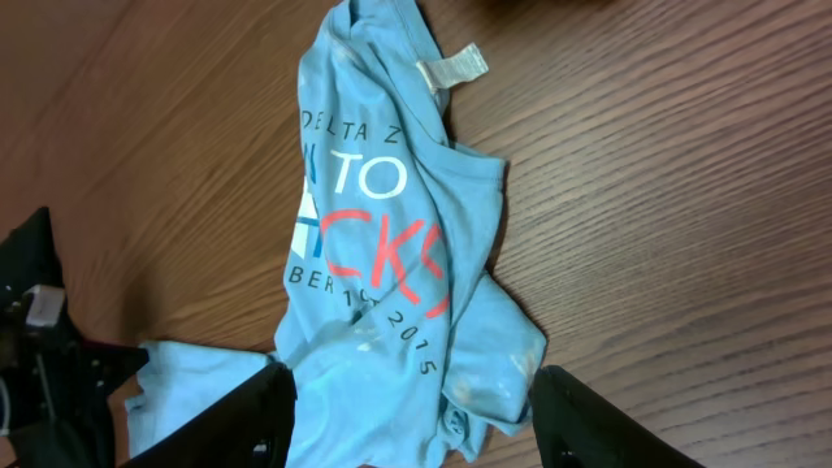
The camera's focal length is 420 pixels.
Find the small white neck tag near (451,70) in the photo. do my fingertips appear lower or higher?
Lower
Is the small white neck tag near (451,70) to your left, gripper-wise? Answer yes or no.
No
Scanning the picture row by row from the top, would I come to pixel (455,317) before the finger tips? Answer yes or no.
Yes
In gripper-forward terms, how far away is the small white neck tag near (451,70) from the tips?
27.2 cm
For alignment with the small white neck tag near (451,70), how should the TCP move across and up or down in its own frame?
Right: 2.8 cm, then up: 5.0 cm
